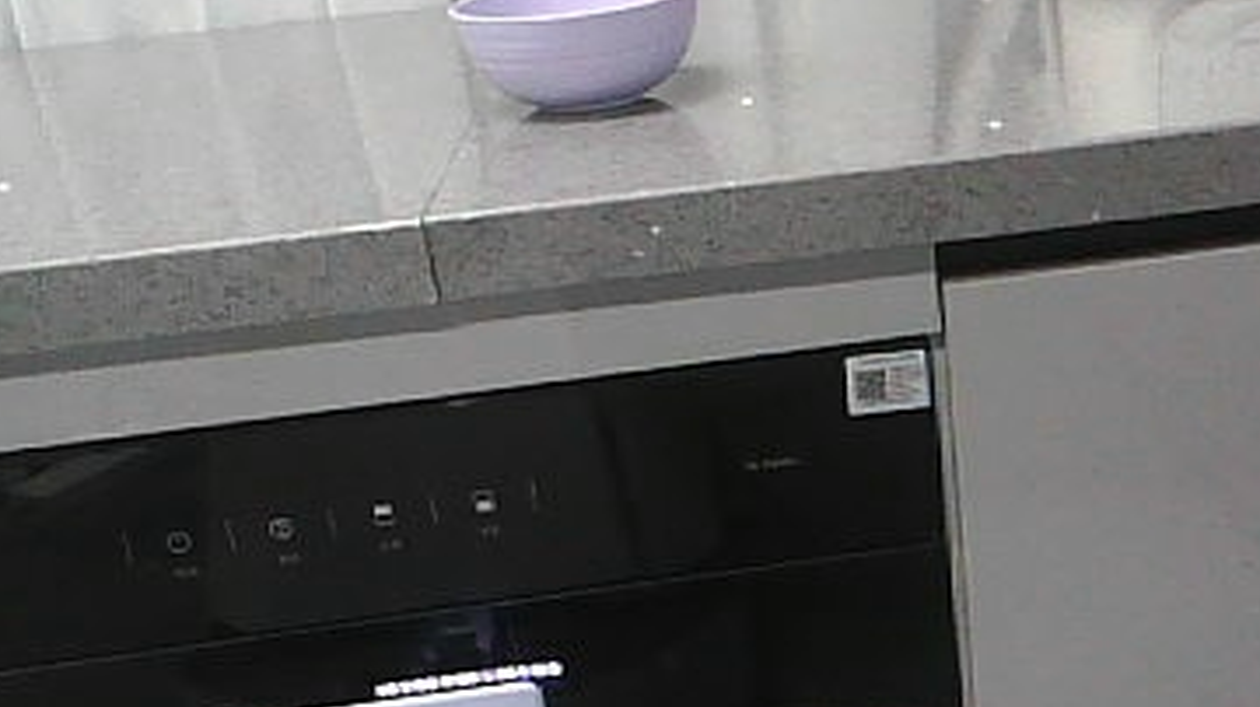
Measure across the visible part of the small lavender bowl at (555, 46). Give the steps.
True span ≈ 11.5 cm
Opposite edges: (472, 57), (691, 30)
Span in pixels = √((691 − 472)² + (57 − 30)²) = 221 px
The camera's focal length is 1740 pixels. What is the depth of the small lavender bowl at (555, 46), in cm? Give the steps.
Depth = focal length × true span ÷ span in pixels = 1740 × 11.5 ÷ 221 = 90.5 cm
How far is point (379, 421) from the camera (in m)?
0.82
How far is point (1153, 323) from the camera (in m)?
0.83
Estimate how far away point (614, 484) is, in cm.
84.3
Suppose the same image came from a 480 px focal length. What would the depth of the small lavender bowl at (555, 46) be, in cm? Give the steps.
Depth = focal length × true span ÷ span in pixels = 480 × 11.5 ÷ 221 = 25.0 cm
